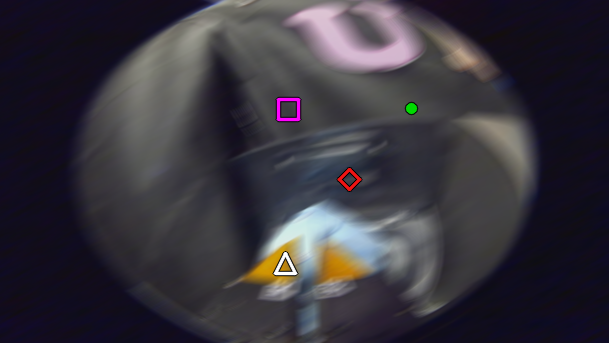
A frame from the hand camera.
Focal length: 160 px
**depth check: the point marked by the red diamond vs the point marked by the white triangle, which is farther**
the point marked by the red diamond

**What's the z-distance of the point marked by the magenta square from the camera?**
38.8 cm

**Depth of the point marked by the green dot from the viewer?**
30.8 cm

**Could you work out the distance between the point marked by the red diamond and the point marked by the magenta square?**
28.6 cm

